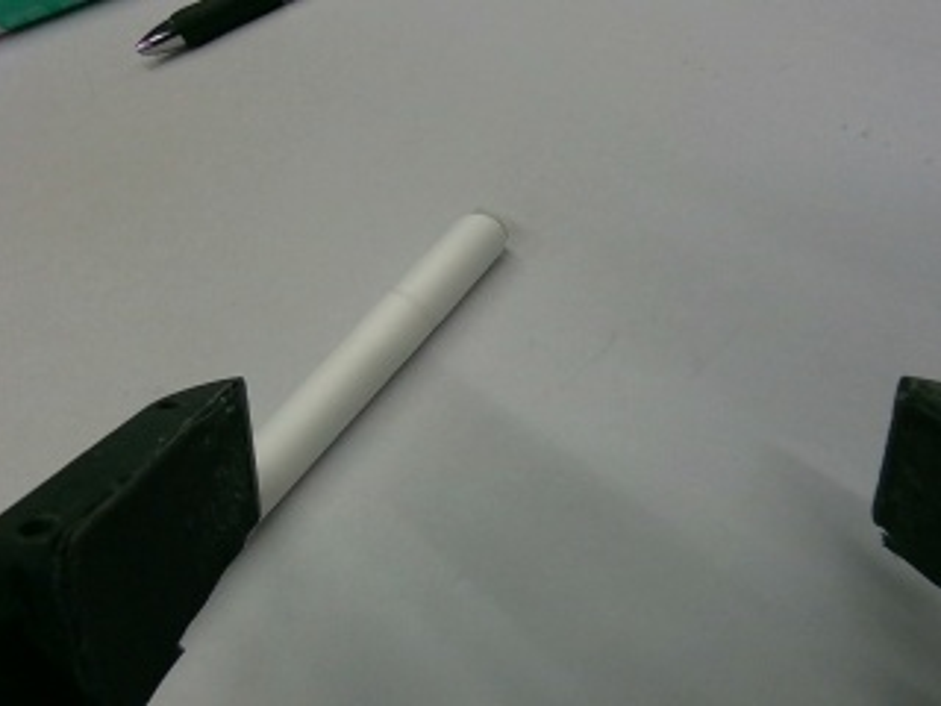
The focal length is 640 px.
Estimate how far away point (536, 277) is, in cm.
14.8
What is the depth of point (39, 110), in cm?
22.9
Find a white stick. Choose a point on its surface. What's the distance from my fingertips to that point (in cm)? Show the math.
Where the fingertips would meet: at (555, 389), depth ≈ 11.2 cm
White stick: at (369, 357), depth ≈ 13.9 cm
Forward = object depth − fingertip depth = 13.9 − 11.2 = 2.7 cm
Right of the fingertips ≈ -3.8 cm
Down from the fingertips ≈ -0.5 cm
Straight-line distance = √(forward² + right² + down²) = √(2.7² + (-3.8)² + (-0.5)²) = 4.7 cm
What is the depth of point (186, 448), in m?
0.071
